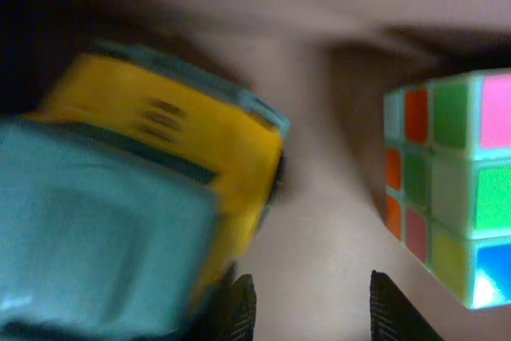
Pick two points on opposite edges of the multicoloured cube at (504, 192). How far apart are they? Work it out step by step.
Real size ≈ 5.5 cm
Endpoints: (501, 70), (507, 303)
Size in the image = sqrt((507 - 501)^2 + (303 - 70)^2) = 233 px
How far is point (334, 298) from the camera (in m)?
0.14
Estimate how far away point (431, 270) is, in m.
0.09
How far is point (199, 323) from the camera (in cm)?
6.5
